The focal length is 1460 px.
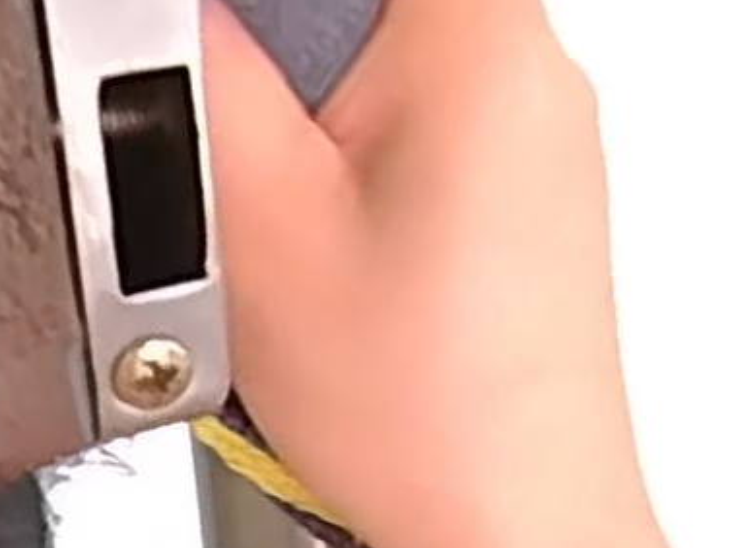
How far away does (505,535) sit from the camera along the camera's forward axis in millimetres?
205

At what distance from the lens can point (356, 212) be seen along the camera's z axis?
8.11 inches

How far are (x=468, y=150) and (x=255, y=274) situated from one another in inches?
1.33

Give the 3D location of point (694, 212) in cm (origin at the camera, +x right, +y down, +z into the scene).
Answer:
(36.0, -6.9, 158.2)

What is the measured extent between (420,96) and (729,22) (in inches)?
55.58

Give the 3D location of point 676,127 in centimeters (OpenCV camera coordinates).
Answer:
(33.6, -16.1, 156.8)

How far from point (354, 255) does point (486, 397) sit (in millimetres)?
27

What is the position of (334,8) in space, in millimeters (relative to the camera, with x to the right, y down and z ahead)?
(-4, -37, 211)

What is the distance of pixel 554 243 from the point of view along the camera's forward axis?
8.17 inches

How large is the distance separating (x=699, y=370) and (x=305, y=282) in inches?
57.30

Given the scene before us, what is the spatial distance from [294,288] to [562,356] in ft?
0.125

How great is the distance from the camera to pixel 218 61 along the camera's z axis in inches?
8.20

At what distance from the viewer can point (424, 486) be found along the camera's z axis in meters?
0.208

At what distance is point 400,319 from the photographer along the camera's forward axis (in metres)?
0.203

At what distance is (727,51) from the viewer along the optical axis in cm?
155.7

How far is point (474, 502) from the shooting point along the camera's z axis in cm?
20.6

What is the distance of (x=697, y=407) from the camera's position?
5.271 feet
